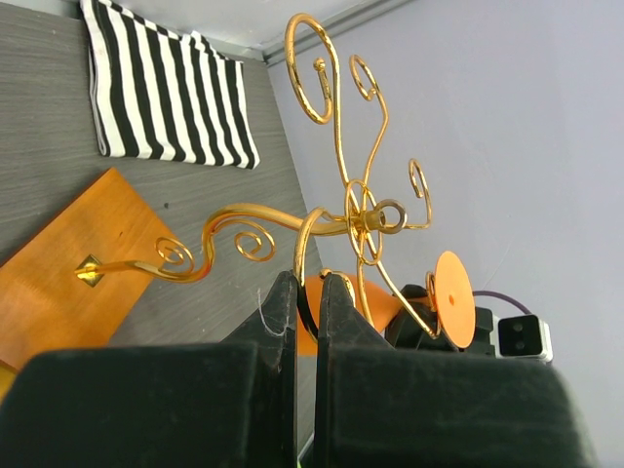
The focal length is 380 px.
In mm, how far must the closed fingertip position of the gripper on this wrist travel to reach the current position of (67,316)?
317

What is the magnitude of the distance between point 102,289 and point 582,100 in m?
0.753

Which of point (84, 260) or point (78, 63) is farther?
point (78, 63)

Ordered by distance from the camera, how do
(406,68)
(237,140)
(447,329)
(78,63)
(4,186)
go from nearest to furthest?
(447,329) < (4,186) < (78,63) < (237,140) < (406,68)

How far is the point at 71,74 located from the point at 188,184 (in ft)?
0.618

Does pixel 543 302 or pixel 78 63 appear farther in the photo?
pixel 543 302

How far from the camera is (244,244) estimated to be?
2.068 ft

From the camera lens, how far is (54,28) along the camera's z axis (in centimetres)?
41.3

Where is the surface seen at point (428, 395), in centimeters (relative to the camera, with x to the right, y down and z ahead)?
(1.0, 1.3, 3.2)

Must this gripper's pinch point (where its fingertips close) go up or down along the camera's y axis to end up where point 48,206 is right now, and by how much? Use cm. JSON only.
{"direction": "up", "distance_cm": 4.7}

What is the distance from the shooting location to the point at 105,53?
44.6 centimetres

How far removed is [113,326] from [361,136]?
0.590m

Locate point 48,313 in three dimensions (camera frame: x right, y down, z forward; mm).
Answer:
(-242, 71, 346)

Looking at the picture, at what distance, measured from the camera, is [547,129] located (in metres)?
0.653

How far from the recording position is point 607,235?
65.7 centimetres

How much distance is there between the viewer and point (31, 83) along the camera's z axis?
38.4 centimetres

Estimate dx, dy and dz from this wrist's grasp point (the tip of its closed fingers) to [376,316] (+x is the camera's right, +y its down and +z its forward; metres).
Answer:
(0.057, 0.052, 0.177)

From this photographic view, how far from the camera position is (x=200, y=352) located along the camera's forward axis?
3.4 cm

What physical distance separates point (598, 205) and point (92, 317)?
77.6cm

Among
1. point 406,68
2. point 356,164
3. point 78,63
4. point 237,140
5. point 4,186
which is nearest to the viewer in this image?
point 4,186

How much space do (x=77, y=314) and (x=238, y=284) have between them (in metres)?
0.261

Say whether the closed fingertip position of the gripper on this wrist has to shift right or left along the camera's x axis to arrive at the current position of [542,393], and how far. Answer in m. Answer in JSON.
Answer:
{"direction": "right", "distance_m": 0.022}

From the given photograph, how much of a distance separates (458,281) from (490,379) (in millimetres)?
297

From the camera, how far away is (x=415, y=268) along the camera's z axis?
826mm

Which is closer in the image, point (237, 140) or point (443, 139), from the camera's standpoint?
point (237, 140)

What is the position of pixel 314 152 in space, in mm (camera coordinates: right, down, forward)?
(5, -185, 851)

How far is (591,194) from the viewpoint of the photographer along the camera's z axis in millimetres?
651
